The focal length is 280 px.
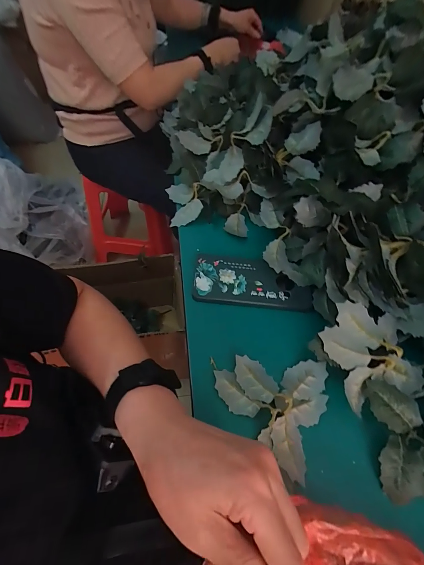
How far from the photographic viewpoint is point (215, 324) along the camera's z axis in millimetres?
401

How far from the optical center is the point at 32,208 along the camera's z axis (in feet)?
3.694

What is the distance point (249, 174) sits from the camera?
45.5cm

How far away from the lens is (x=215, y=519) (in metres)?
0.158

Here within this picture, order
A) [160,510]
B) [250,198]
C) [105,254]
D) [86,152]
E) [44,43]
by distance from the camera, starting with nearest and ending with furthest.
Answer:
[160,510], [250,198], [44,43], [86,152], [105,254]

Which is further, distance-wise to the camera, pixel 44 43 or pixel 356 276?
pixel 44 43

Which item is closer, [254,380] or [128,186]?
[254,380]

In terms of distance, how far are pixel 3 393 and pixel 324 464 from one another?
11.85 inches

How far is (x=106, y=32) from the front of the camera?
55.3cm

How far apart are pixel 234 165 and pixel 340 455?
409mm

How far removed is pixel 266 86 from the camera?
45.0 centimetres

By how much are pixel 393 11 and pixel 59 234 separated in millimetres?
1201

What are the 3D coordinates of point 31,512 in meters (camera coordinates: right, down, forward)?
(-0.113, 0.144, 0.176)

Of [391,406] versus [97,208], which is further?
[97,208]

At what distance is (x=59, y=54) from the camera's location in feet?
2.245

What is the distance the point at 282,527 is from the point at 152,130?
962mm

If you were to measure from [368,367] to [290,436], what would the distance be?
110mm

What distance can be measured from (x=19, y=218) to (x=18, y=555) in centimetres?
104.5

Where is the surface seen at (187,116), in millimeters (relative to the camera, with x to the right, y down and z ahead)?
(-55, -367, 623)

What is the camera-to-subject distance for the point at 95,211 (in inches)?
44.97

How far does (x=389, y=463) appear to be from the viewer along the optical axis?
279 millimetres

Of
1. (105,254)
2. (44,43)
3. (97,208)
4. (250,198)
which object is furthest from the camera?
(105,254)

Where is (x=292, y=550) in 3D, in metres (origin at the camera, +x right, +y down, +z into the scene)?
(0.042, 0.141, 0.148)
